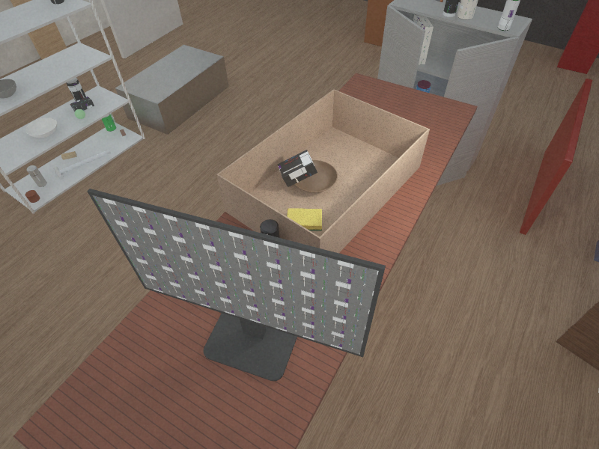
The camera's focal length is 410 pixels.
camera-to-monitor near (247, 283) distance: 84 centimeters
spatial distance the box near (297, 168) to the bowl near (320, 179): 13 centimeters
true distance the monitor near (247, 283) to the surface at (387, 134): 90 centimeters
